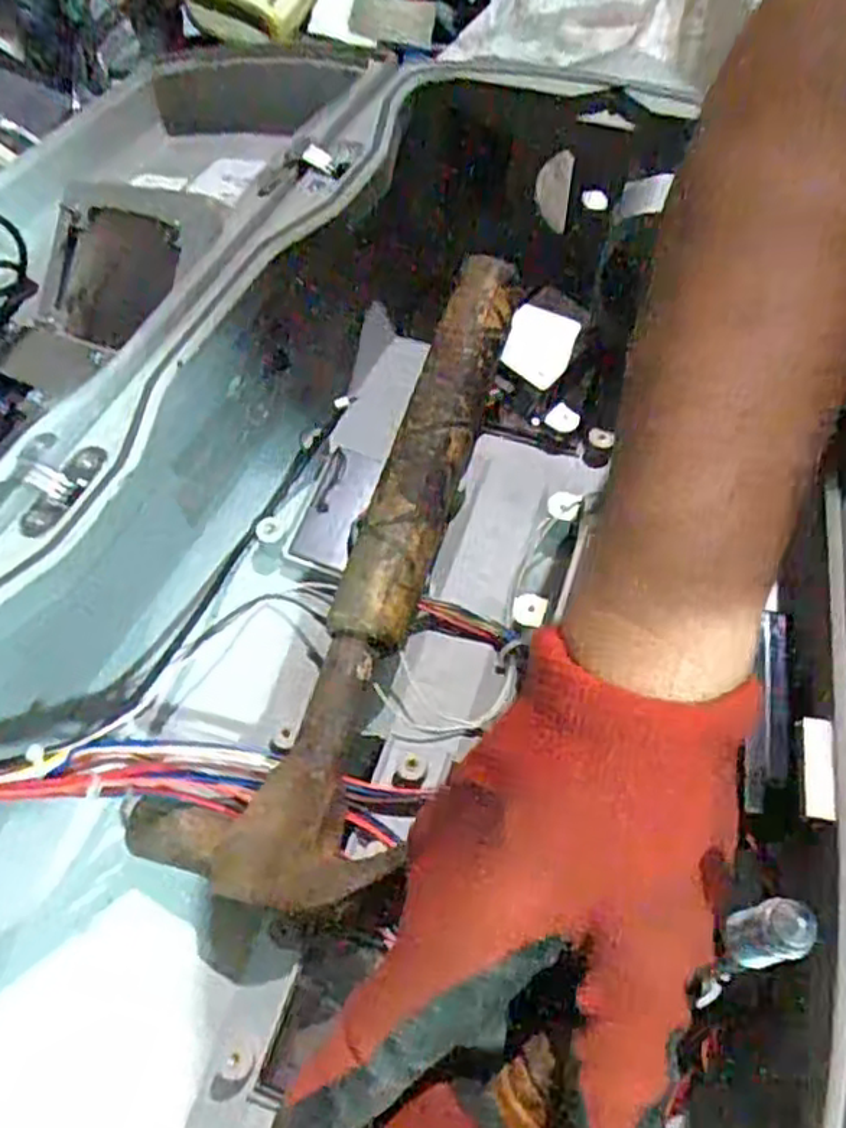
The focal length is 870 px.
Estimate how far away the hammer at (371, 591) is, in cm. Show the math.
Edge pixels: (510, 264), (149, 860)
Real size across the view ~ 30.5 cm
Apparent size = sqrt((510 - 149)**2 + (860 - 264)**2) = 697 px
Depth = focal length * real size / apparent size = 870 * 30.5 / 697 = 38.1 cm
